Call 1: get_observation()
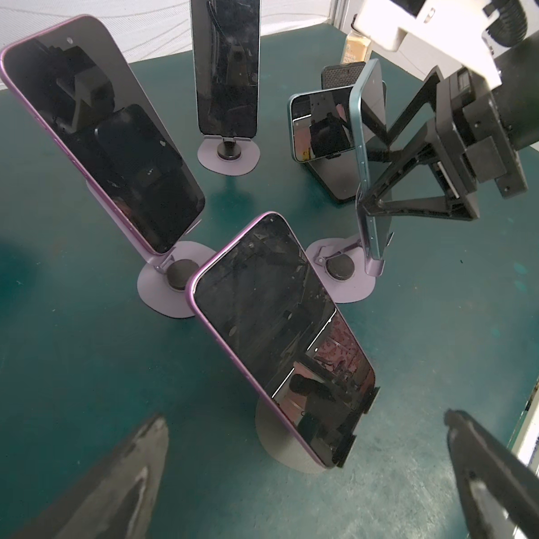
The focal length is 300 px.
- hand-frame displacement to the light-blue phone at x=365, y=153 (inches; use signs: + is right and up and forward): [2.0, 2.0, 7.2]
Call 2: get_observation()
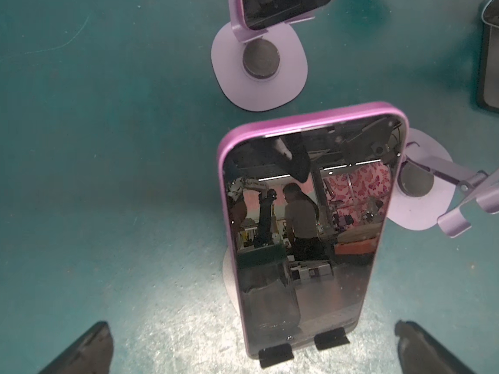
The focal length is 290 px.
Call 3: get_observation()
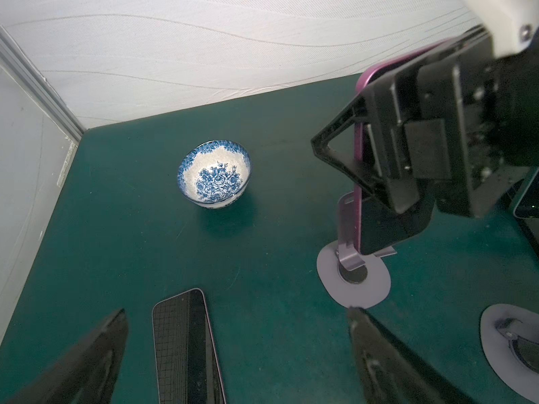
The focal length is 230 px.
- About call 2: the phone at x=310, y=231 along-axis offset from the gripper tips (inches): 1.5
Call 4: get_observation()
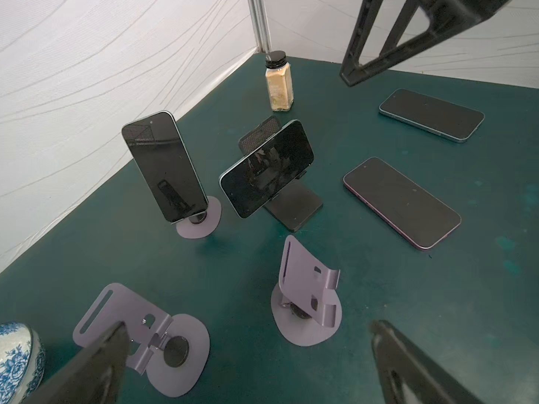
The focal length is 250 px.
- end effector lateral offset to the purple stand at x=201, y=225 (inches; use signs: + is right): -3.1
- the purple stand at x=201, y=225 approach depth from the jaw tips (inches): 11.9
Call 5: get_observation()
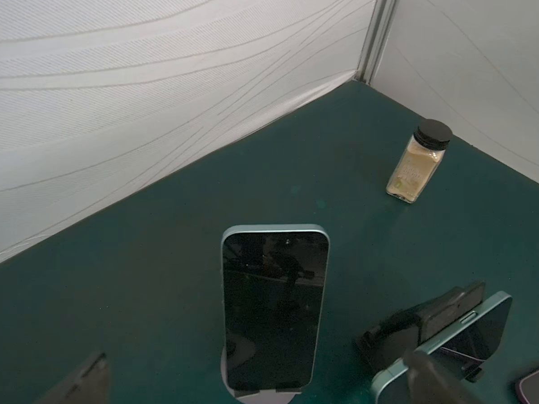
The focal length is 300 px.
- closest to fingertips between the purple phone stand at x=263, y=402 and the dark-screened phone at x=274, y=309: dark-screened phone
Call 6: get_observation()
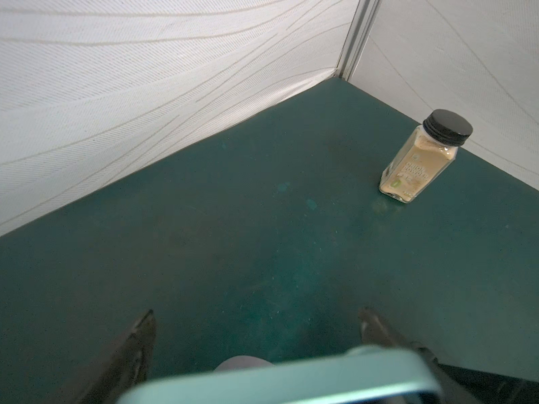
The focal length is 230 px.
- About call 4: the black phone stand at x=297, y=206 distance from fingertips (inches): 12.2
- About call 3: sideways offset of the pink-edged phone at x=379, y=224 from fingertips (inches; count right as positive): 4.7
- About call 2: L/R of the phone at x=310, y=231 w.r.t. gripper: right
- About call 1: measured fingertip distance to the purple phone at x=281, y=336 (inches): 3.1
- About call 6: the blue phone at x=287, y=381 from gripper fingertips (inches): 2.1
